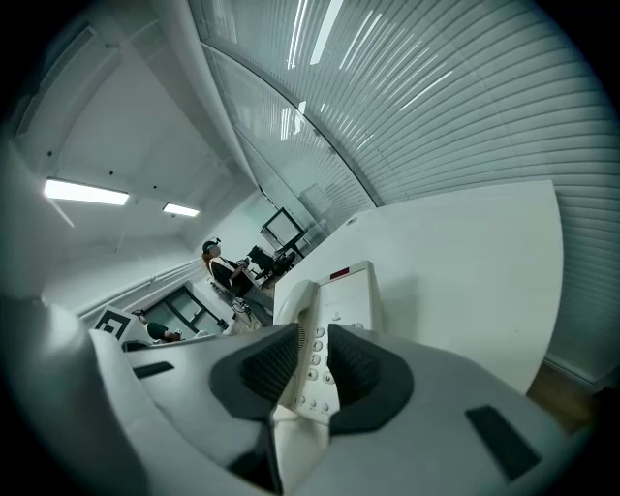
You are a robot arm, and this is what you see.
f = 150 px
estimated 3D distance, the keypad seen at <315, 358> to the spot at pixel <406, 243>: 28.6 cm.
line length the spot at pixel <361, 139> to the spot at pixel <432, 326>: 57.6 cm.
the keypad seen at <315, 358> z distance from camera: 16.4 cm.
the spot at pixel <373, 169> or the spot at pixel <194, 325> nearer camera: The spot at pixel <373, 169>.
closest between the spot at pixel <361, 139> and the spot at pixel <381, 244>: The spot at pixel <381, 244>.
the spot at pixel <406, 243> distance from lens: 29.3 cm.
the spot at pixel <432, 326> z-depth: 13.2 cm.
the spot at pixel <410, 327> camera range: 15.3 cm.
